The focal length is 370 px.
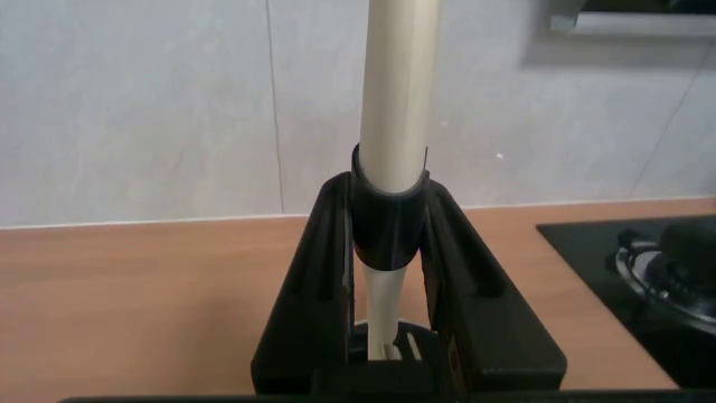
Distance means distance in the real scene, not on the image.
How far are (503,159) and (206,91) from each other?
600 millimetres

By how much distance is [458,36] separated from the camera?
60.3 centimetres

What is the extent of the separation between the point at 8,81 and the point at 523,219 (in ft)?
3.094

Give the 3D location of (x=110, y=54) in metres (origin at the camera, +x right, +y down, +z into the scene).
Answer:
(-0.377, -0.231, 0.545)

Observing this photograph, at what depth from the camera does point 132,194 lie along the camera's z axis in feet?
2.223

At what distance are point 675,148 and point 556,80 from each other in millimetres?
308

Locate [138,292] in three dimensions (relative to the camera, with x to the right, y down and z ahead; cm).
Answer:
(-32.4, 12.9, 53.0)

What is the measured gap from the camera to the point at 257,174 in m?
0.699

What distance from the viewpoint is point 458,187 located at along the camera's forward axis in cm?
78.9

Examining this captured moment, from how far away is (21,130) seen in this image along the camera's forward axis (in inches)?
22.95

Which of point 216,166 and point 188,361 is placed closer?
point 188,361

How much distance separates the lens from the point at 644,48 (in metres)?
0.650

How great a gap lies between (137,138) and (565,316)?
30.42 inches

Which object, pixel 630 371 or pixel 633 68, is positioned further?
pixel 633 68

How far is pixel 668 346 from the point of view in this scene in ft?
1.756

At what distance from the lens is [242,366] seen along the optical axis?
1.480ft

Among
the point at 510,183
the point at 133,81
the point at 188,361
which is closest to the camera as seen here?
the point at 188,361
